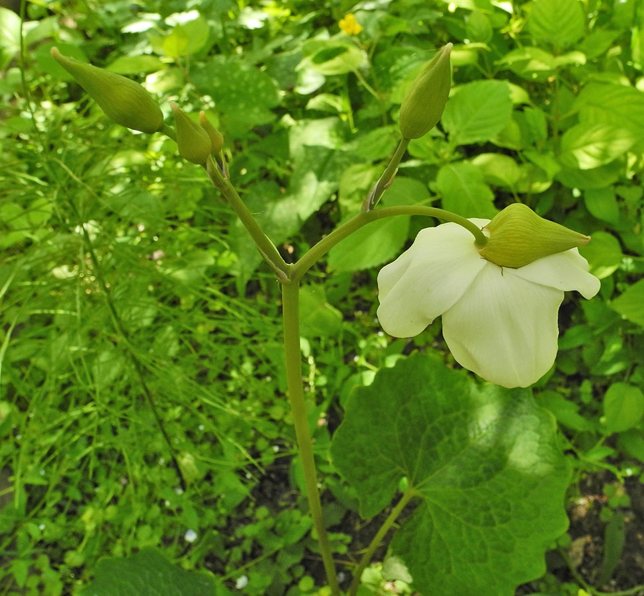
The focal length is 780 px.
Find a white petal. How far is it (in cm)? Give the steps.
Position in the image: (505, 328)
Edges: (466, 293), (549, 367)
Size in the image = √((549 − 466)² + (367 − 293)²) = 111 px
Real size ≈ 1.9 cm
Distance from the camera = focal length × real size ÷ size in the image = 780 × 1.9 ÷ 111 = 13.4 cm
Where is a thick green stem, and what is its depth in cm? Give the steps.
Position in the image: (303, 422)
Edges: (282, 284), (335, 594)
Size in the image = √((335 − 282)² + (594 − 284)²) = 314 px
Real size ≈ 7.0 cm
Distance from the camera = focal length × real size ÷ size in the image = 780 × 7.0 ÷ 314 = 17.4 cm
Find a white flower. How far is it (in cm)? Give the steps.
Position in the image: (481, 302)
Edges: (378, 277), (556, 320)
Size in the image = √((556 − 378)² + (320 − 277)²) = 183 px
Real size ≈ 3.2 cm
Distance from the camera = focal length × real size ÷ size in the image = 780 × 3.2 ÷ 183 = 13.6 cm
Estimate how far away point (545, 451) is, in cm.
21.4
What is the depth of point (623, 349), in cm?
26.6
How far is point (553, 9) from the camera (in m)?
0.251
